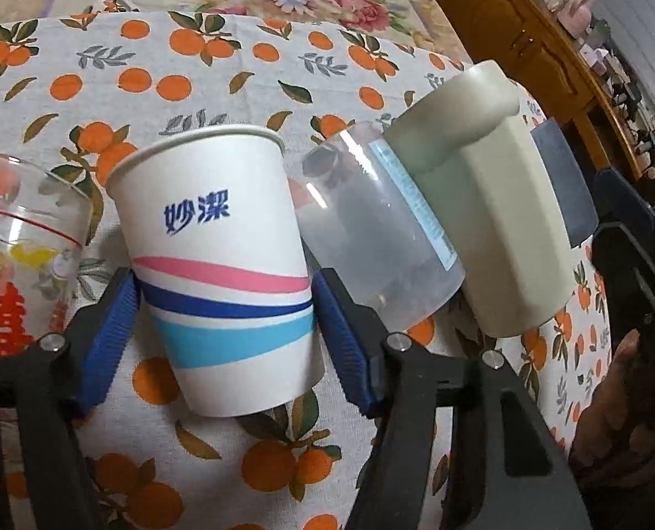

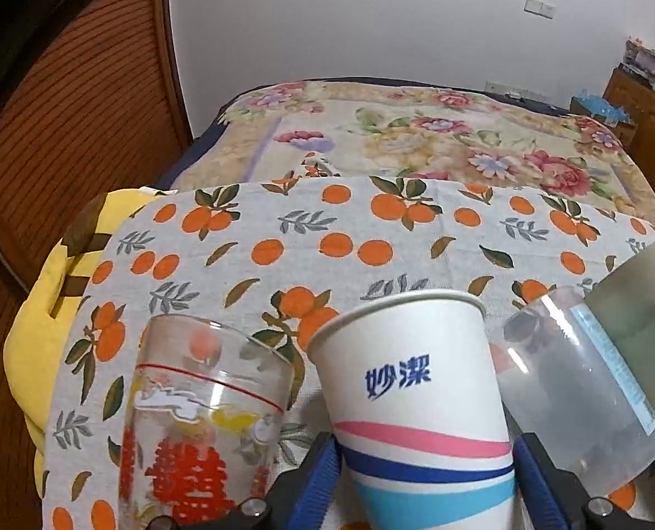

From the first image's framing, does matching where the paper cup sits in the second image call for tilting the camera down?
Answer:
No.
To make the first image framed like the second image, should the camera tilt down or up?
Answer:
Up.
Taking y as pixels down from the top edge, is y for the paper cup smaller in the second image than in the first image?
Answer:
No.
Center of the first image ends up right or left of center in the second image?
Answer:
Right.
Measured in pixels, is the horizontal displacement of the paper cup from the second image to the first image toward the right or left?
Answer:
Left.
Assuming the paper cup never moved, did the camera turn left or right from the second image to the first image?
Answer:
Right.
